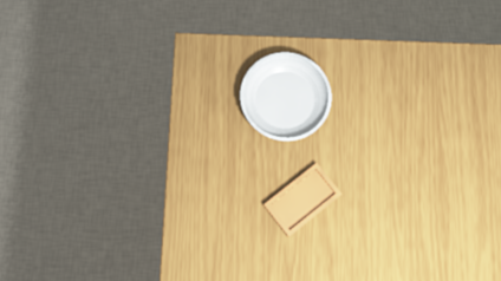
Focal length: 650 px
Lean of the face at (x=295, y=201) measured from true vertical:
90°
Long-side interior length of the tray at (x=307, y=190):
8.7 cm
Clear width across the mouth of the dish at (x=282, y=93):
12.8 cm
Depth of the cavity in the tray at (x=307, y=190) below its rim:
0.8 cm
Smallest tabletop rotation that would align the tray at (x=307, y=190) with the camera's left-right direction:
38°
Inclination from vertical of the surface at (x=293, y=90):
90°
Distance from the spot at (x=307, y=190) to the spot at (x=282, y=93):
15.2 cm
